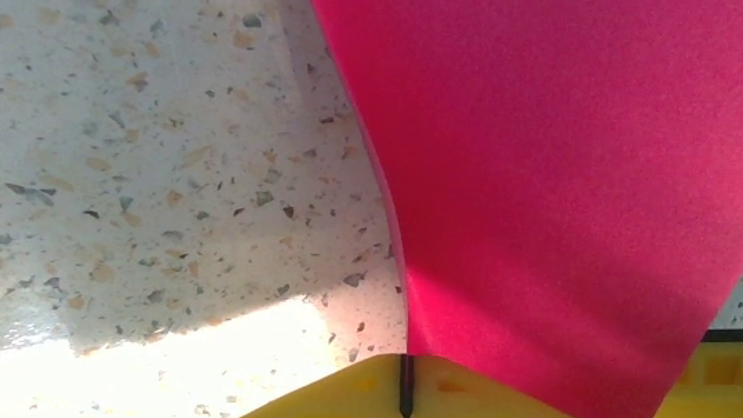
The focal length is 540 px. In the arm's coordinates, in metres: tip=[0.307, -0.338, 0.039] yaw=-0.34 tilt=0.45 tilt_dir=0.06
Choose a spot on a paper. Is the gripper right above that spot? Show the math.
Paper: at (598, 97)
Where the gripper would land: (359, 312)
Gap right in the image ≈ 0.036 m
Gap up in the image ≈ 0.047 m
Image right, in the arm's axes = (cos(yaw), sin(yaw)) = (cos(-0.34), sin(-0.34)) = (0.943, -0.333)
Image up, in the arm's axes = (-sin(yaw), cos(yaw)) = (0.333, 0.943)
Move = gap right · image right + gap up · image up = 0.036 · (0.943, -0.333) + 0.047 · (0.333, 0.943) = (0.050, 0.032) m
New position = tip + move = (0.307, -0.338) + (0.050, 0.032) = (0.357, -0.306) m
Distance to move = √(0.050² + 0.032²) = 0.059 m
Lined up (within 0.02 m)? 0.059 ≥ 0.02, so no
